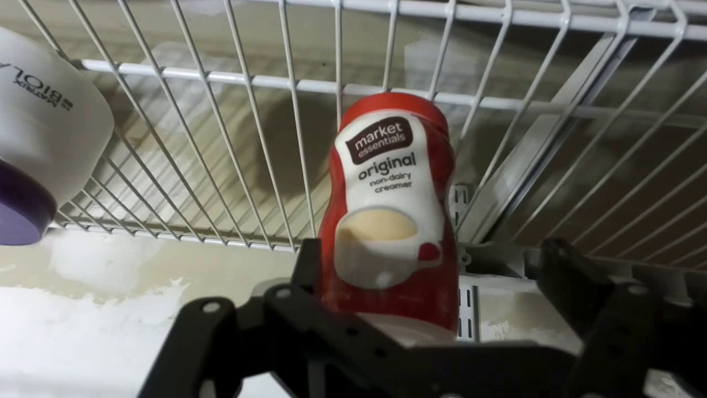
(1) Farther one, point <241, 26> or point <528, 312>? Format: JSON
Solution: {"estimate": "point <528, 312>"}
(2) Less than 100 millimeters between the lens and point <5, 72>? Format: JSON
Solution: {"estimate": false}
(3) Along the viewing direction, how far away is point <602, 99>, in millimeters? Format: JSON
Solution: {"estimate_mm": 213}
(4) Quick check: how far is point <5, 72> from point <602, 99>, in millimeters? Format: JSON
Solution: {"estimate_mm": 296}
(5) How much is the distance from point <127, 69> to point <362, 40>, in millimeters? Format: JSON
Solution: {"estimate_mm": 130}
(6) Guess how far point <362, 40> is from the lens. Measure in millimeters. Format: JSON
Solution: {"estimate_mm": 197}
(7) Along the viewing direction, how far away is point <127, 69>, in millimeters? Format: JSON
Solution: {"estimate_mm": 221}
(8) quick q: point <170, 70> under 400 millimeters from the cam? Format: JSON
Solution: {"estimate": true}
